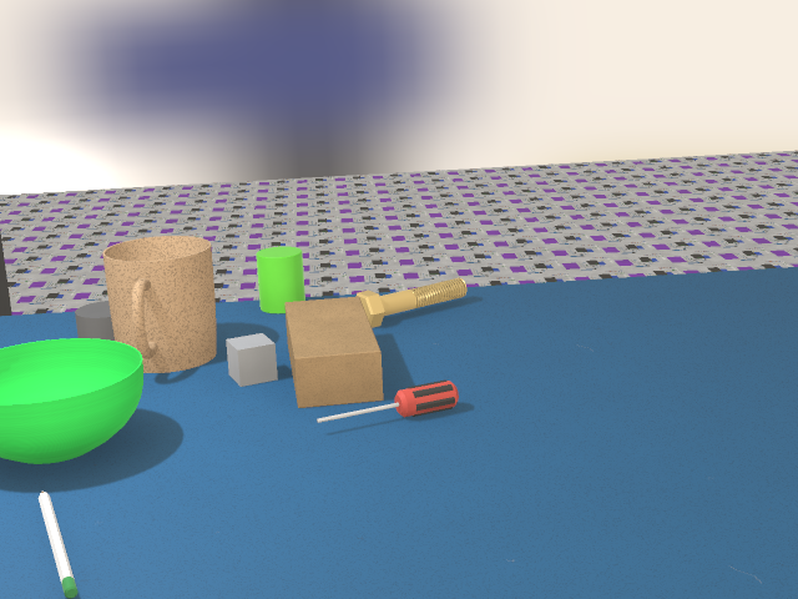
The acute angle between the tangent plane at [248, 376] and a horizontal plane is 90 deg.
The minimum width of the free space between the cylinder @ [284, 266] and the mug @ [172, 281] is 9.8 centimeters.
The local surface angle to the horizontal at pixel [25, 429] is 78 deg.
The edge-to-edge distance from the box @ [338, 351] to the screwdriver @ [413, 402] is 2.8 centimeters.
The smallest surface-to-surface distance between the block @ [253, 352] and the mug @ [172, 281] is 3.8 centimeters.
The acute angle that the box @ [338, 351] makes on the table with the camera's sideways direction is 82 deg.
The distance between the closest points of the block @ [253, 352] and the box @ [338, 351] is 1.3 centimeters.
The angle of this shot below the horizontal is 16 deg.
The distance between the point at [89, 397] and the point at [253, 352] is 19.4 centimeters.
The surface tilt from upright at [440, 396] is 22 deg.
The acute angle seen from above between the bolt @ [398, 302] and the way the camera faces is 56 deg.
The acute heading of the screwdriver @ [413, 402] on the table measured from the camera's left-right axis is 24 deg.
